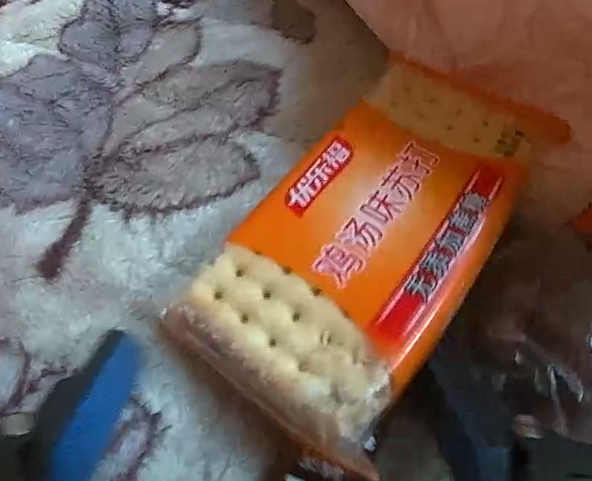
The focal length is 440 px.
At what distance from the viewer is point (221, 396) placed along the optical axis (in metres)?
0.108

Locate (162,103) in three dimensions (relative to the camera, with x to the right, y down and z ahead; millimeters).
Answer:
(-49, -50, 148)

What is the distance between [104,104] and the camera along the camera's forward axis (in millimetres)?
146

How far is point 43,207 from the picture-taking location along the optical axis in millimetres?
127

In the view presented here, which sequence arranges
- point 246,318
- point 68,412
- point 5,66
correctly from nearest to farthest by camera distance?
point 68,412 → point 246,318 → point 5,66

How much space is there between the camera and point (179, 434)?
0.104 metres

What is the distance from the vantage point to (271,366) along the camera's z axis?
94mm

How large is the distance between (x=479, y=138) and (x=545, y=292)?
47 millimetres

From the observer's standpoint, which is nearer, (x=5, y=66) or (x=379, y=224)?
(x=379, y=224)

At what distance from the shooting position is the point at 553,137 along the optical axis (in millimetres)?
116

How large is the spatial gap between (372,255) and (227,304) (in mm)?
36

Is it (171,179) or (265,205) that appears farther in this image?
(171,179)

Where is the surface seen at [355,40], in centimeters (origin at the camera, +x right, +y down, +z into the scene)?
(2.6, -8.2, 16.5)

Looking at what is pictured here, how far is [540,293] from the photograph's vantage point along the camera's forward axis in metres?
0.100

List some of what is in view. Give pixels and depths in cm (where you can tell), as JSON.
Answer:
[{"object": "clear-wrapped dark sweet", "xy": [553, 343]}, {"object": "orange cracker pack", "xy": [369, 244], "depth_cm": 10.3}, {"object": "floral blanket", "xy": [66, 89], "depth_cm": 14.7}]

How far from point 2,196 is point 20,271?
1.27 inches

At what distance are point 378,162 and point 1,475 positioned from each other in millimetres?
114

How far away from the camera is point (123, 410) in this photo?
0.345 feet
